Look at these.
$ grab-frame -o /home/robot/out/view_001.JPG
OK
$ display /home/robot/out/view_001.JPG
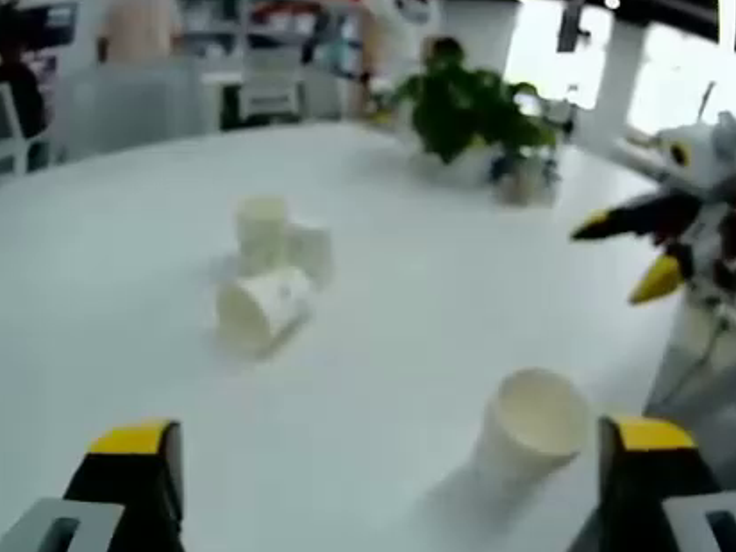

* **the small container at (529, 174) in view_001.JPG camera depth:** 30.4 in
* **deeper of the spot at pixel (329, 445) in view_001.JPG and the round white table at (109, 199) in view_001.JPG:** the round white table at (109, 199) in view_001.JPG
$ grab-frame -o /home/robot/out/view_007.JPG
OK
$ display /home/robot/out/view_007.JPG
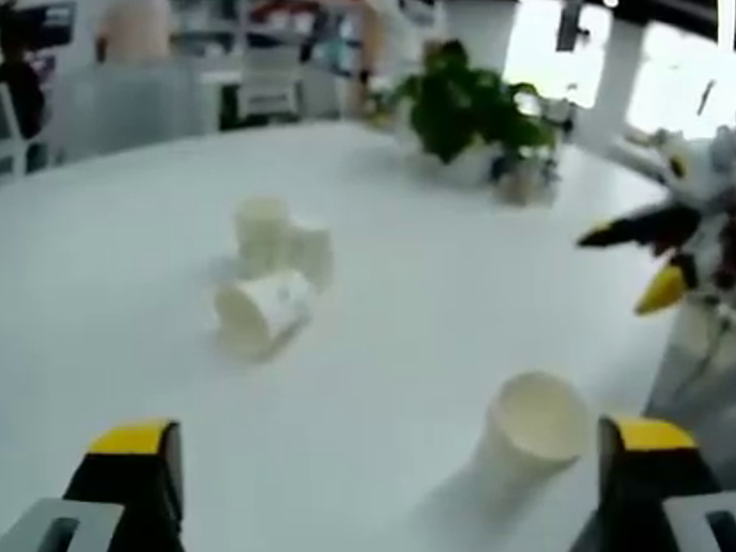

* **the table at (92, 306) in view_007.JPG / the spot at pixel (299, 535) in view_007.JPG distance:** 13.9 in
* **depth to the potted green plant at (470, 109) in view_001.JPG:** 27.6 in
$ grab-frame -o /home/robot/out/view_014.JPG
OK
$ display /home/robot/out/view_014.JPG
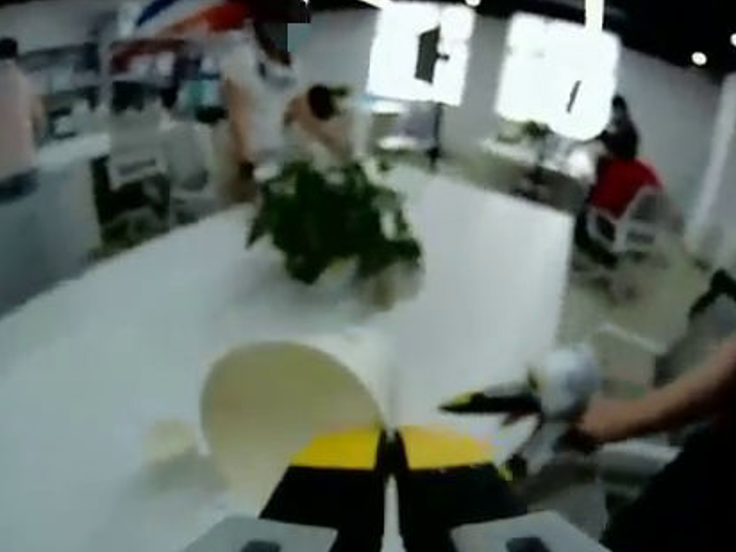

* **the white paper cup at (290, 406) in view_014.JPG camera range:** 4.6 in
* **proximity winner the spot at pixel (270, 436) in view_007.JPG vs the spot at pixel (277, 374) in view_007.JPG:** the spot at pixel (270, 436) in view_007.JPG
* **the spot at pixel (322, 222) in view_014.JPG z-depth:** 31.7 in
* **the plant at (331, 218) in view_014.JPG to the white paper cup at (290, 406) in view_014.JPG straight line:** 28.2 in
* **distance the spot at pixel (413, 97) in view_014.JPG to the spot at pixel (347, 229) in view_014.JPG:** 209.1 in
